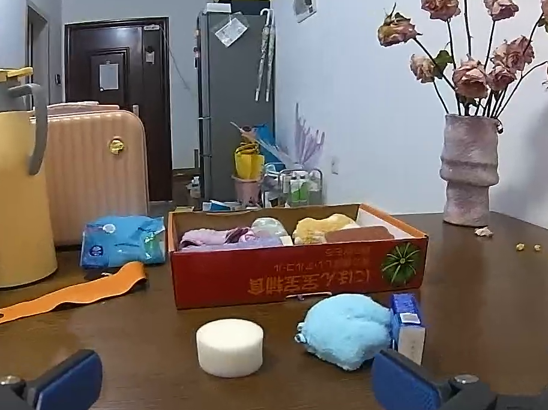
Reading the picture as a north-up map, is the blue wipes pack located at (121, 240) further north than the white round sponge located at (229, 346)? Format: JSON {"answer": "yes"}
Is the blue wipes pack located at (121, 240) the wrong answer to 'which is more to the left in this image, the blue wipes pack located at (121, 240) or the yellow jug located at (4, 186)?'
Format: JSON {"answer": "yes"}
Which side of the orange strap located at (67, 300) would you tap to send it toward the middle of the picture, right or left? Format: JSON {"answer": "left"}
